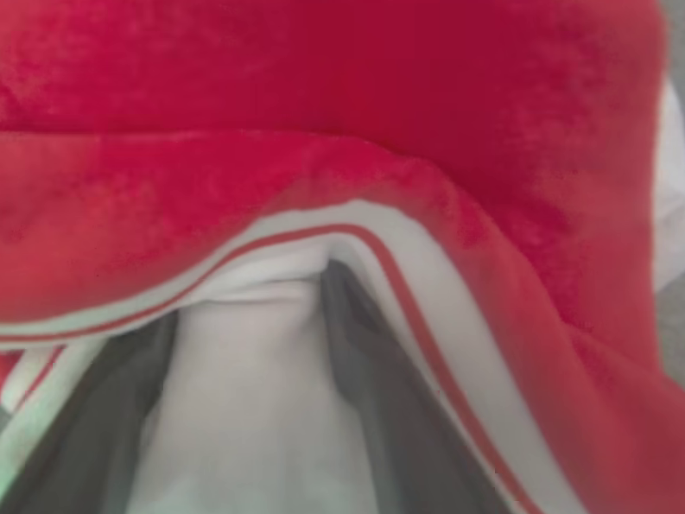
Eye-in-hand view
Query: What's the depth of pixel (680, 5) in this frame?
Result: Its depth is about 0.106 m.
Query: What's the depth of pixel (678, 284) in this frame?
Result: Its depth is about 0.110 m.
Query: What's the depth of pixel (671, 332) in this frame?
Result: Its depth is about 0.111 m.
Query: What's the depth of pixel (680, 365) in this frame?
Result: Its depth is about 0.112 m.
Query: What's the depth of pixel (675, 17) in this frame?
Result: Its depth is about 0.106 m.
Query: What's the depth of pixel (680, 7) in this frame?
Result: Its depth is about 0.106 m.
